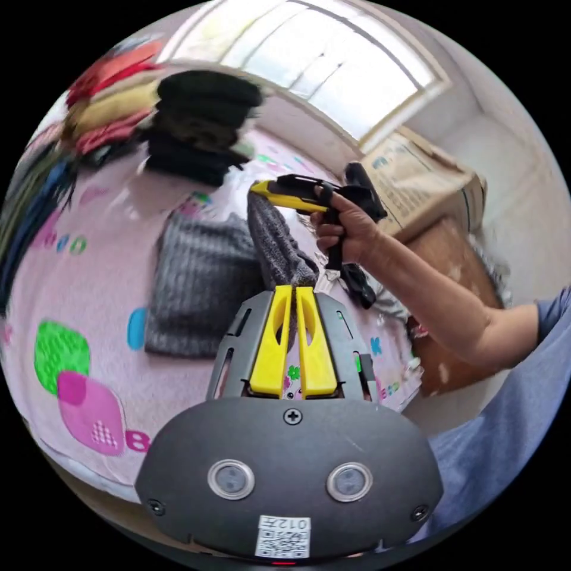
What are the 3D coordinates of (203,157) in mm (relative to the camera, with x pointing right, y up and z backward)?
(-273, 426, -392)

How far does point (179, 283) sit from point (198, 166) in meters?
0.44

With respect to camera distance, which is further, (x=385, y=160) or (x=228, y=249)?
(x=385, y=160)

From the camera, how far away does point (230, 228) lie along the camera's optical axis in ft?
1.43

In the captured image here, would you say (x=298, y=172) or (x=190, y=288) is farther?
(x=298, y=172)

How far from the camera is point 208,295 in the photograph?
0.32m

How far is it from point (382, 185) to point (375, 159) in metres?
0.47

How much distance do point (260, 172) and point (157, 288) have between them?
31.49 inches

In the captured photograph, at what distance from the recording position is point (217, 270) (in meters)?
0.35

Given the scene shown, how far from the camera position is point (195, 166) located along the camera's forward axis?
1.383 ft

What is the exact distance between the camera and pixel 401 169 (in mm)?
1116

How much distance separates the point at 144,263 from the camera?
27.3 centimetres

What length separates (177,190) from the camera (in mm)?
399

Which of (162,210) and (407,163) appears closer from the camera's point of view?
(162,210)

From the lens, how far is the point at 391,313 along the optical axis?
2.606 feet

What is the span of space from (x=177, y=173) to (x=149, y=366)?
590mm

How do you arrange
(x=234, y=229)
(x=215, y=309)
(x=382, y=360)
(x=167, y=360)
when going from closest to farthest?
(x=167, y=360) < (x=215, y=309) < (x=234, y=229) < (x=382, y=360)

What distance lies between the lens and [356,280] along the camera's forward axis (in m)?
0.69

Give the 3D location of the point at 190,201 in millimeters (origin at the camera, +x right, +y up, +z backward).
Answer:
(-295, 270, -414)

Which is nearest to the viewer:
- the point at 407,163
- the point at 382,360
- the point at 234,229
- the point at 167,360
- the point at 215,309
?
the point at 167,360

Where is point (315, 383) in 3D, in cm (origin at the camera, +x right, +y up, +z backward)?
(1.1, -3.9, -6.3)

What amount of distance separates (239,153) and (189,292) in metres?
0.45

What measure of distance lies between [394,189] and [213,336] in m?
1.72
